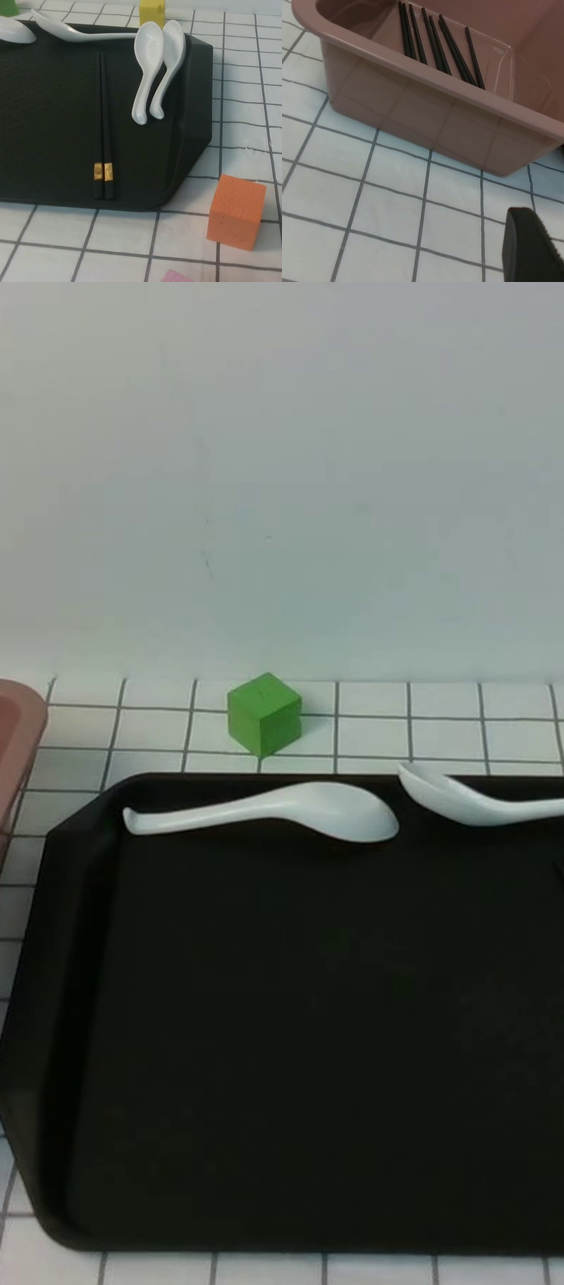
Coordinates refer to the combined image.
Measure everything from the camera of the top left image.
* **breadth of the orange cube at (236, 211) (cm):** 3
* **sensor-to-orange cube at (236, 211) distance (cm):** 24
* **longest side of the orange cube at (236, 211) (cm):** 5
